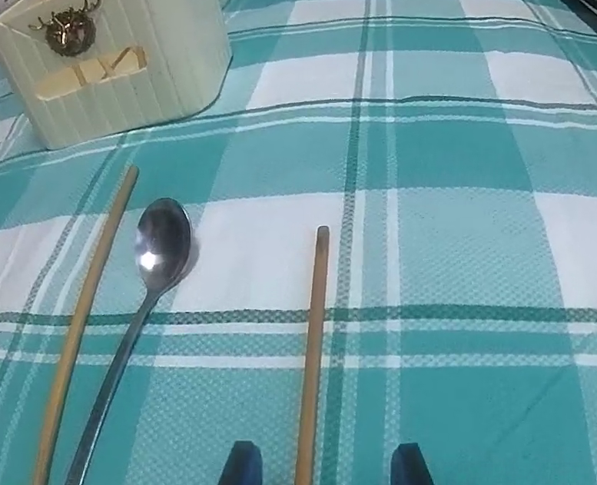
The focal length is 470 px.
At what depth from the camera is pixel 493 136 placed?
0.265 m

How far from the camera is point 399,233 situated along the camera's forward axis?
0.721ft

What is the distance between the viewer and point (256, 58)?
0.390 meters

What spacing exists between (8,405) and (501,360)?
0.736 ft

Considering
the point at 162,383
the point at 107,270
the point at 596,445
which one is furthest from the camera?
the point at 107,270

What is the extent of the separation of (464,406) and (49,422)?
17.3 centimetres

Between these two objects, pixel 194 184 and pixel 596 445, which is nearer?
pixel 596 445

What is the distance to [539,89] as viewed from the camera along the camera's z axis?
0.299 m

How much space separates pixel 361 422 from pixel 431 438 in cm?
2.6

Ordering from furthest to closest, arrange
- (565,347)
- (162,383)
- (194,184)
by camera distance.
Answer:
1. (194,184)
2. (162,383)
3. (565,347)

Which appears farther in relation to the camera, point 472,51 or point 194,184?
point 472,51

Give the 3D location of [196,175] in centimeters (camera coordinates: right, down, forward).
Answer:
(-6.1, -4.1, 28.0)

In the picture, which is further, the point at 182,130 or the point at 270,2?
the point at 270,2

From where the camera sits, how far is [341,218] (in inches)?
9.19

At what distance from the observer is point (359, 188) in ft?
0.810

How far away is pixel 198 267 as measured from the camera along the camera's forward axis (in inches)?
8.92

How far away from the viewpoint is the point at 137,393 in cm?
18.3

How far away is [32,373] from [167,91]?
0.685 feet

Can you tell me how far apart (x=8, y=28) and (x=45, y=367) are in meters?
0.241

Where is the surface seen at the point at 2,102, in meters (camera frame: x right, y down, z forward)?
(-0.363, -0.190, 0.486)

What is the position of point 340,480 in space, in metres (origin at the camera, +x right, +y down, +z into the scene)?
(0.014, 0.081, 0.146)

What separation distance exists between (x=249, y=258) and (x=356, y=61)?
0.211 metres

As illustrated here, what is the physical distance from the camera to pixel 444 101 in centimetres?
29.7
